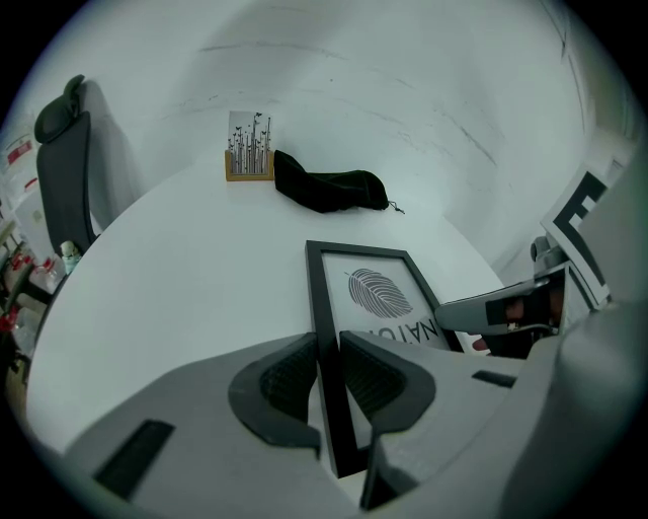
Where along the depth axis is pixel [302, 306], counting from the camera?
Its depth is about 5.3 inches.
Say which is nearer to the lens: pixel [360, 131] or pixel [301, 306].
Pixel [301, 306] is nearer.
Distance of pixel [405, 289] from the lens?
Pixel [405, 289] sits about 6.3 inches away.
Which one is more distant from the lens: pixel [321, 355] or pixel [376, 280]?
The more distant is pixel [376, 280].
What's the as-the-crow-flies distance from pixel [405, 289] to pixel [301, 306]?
They're about 4.6 inches apart.
